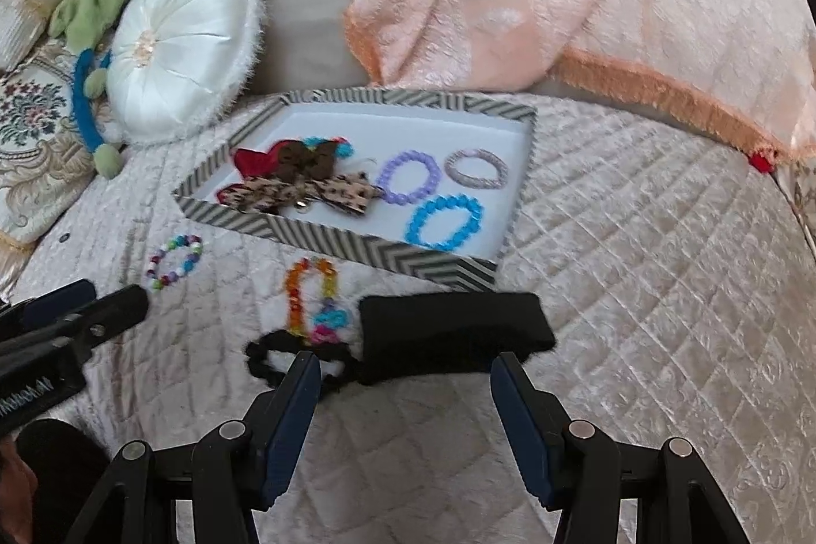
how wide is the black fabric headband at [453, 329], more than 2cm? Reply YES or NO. YES
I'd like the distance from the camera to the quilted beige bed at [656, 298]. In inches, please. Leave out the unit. 8
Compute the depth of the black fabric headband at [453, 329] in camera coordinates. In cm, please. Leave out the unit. 18
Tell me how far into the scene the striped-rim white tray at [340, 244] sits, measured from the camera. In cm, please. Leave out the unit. 26
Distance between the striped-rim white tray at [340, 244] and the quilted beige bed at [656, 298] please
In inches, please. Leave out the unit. 9
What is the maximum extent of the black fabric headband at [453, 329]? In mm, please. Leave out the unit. 103
